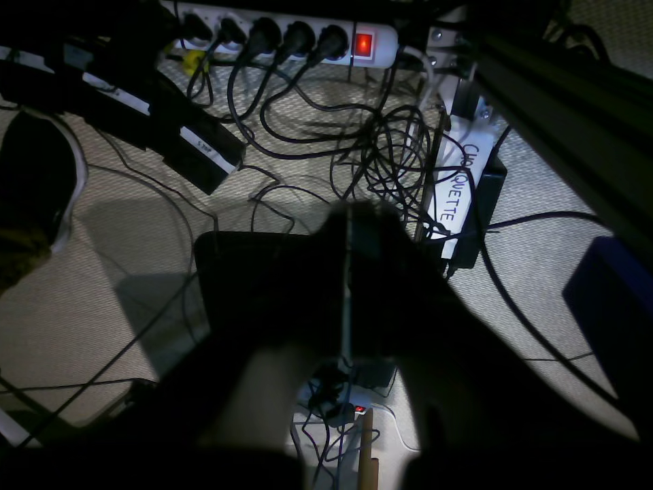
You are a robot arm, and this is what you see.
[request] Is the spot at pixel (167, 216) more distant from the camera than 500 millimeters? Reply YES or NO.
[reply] YES.
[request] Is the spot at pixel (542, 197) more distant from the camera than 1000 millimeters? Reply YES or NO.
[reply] NO.
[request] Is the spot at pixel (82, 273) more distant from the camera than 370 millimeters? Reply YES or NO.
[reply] YES.
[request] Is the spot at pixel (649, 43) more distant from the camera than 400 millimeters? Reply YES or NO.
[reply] YES.
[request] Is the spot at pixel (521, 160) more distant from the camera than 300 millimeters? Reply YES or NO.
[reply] YES.
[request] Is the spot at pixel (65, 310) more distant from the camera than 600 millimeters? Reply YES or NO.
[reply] YES.
